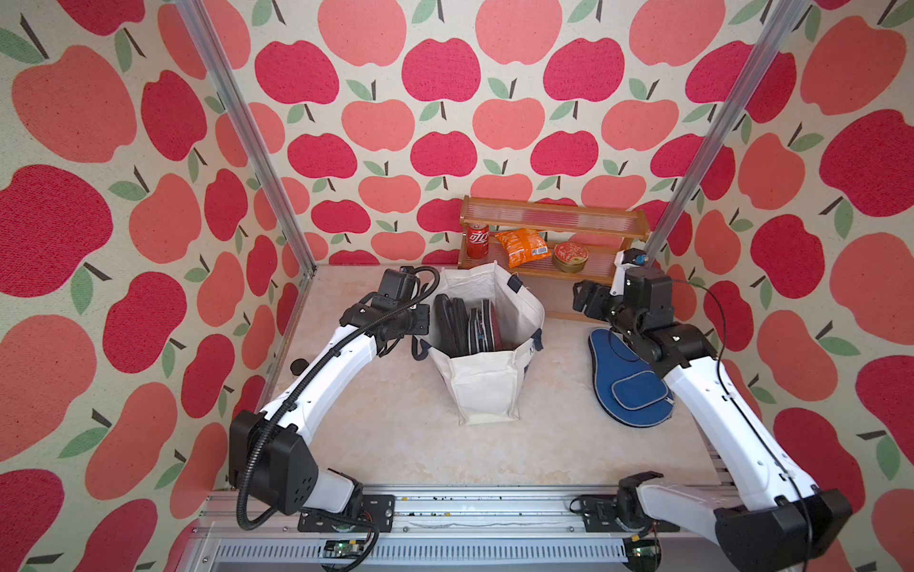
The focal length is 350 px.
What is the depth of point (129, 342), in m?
0.582
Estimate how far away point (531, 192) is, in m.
1.064
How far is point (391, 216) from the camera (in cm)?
112.3
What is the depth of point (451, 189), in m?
1.048
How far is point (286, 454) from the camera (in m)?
0.403
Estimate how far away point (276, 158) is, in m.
0.964
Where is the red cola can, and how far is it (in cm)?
(478, 234), 96.4 cm
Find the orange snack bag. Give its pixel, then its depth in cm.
(525, 246), 101.3 cm
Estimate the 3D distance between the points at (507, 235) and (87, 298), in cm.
90.0
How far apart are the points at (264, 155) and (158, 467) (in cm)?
76.1
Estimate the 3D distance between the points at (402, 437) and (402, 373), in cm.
16.9
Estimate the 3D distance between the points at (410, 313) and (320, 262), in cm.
71.6
